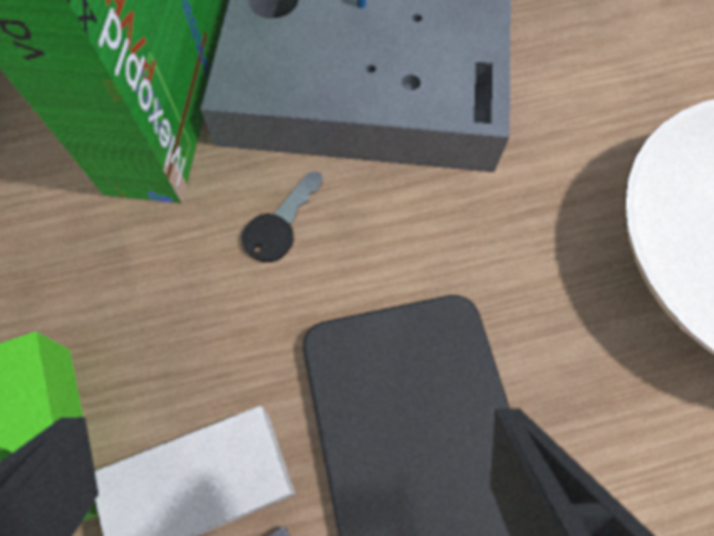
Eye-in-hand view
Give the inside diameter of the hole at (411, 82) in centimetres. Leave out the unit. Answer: 0.9
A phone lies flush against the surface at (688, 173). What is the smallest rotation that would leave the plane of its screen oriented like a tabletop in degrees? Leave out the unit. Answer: 39
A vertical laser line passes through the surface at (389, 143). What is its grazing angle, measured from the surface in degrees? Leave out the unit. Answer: 0
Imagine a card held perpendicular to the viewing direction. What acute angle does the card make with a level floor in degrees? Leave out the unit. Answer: 23
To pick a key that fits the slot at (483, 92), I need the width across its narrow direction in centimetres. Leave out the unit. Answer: 0.8
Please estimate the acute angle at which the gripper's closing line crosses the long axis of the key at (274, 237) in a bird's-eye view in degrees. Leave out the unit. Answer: 55
